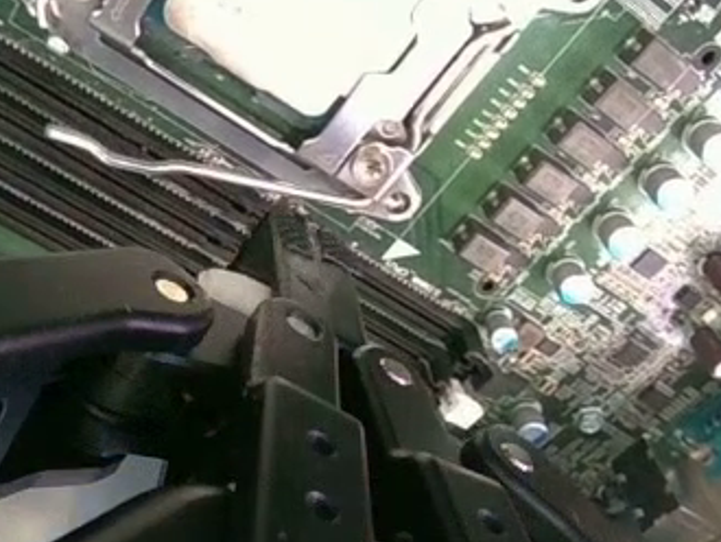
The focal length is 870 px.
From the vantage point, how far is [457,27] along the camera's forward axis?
0.174 m

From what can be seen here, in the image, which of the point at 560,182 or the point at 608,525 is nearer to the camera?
the point at 608,525

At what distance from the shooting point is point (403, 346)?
0.214 meters

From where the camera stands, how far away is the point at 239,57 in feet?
0.556

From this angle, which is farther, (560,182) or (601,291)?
(601,291)

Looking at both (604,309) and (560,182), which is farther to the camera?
(604,309)

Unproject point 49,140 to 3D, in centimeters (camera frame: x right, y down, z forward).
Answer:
(-6.6, -2.8, 17.9)

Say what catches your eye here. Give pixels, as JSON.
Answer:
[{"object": "thin wire lever", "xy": [160, 167]}]

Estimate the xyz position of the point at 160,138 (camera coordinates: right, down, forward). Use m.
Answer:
(-0.043, -0.028, 0.183)

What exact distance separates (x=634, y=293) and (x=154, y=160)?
118 mm

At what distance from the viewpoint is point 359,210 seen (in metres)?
0.197

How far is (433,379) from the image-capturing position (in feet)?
0.698

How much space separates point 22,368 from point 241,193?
10.8 cm

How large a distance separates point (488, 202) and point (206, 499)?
128 mm

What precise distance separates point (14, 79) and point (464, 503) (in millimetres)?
129

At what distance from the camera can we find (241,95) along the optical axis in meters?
0.179

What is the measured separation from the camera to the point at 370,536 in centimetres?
8.2

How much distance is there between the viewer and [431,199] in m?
0.199
